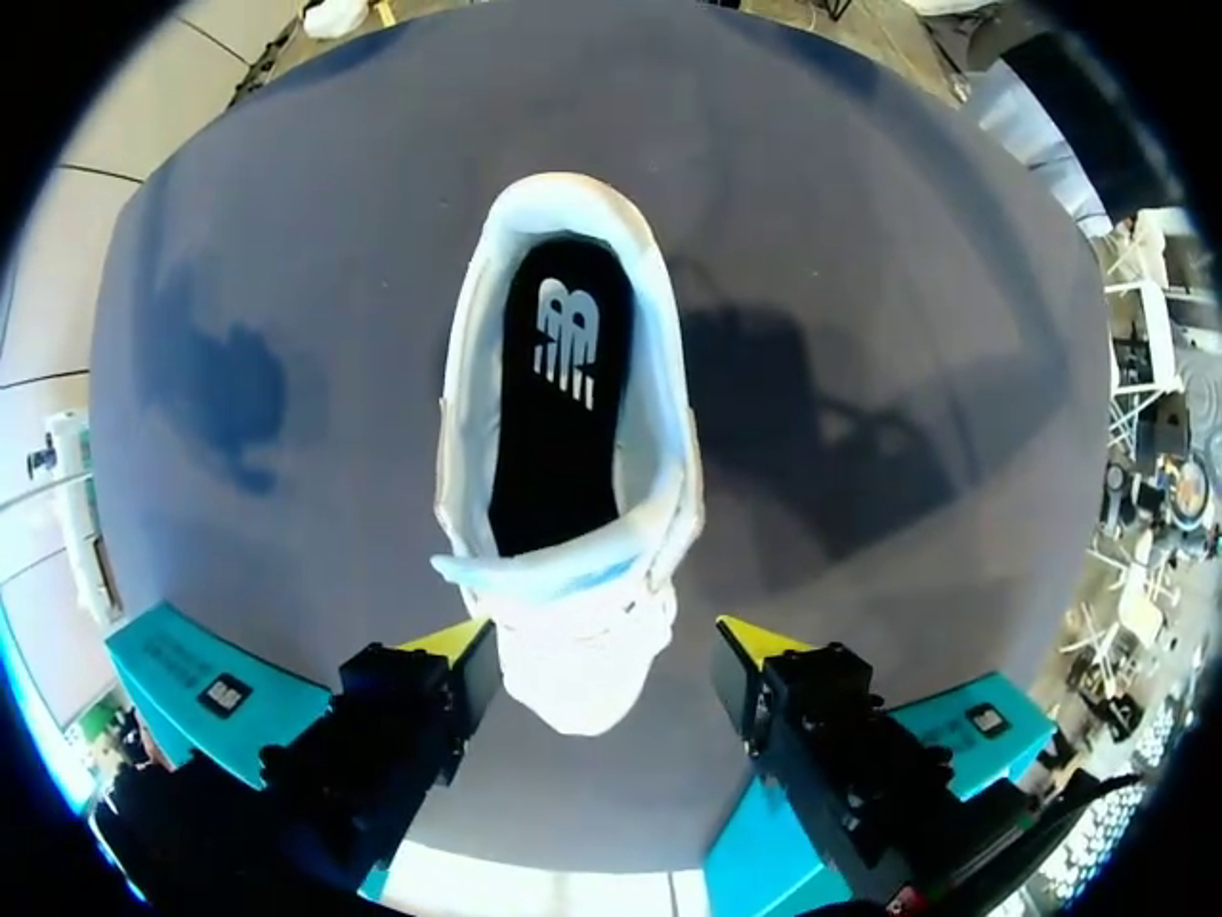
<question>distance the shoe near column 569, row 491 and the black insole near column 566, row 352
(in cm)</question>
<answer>~6.6 cm.</answer>
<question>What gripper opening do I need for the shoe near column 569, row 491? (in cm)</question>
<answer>~9.0 cm.</answer>
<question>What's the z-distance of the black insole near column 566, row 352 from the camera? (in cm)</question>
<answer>~18.0 cm.</answer>
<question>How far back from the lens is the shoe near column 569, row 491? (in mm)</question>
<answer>~195 mm.</answer>
